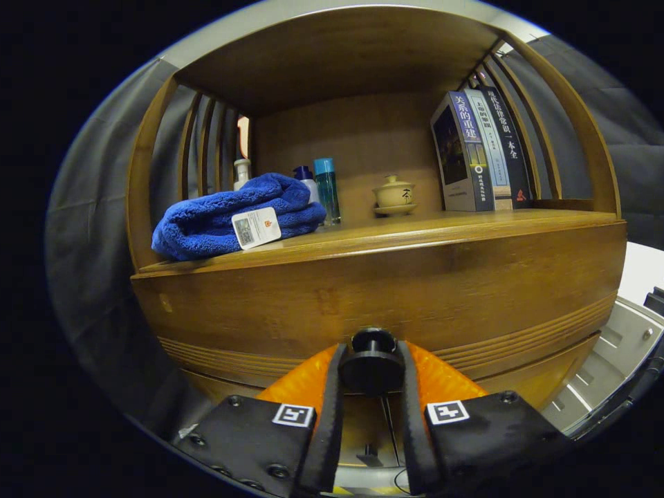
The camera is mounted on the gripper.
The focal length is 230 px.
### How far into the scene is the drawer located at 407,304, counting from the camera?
The depth is 14.2 centimetres.

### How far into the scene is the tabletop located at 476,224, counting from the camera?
The depth is 13.2 centimetres.

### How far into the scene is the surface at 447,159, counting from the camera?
The depth is 35.9 centimetres.

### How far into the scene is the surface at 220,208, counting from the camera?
The depth is 17.5 centimetres.

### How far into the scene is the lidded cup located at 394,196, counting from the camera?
The depth is 39.5 centimetres.

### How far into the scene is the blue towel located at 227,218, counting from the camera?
The depth is 18.5 centimetres.

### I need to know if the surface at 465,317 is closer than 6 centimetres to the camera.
no

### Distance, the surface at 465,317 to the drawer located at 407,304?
Roughly 4.6 centimetres.

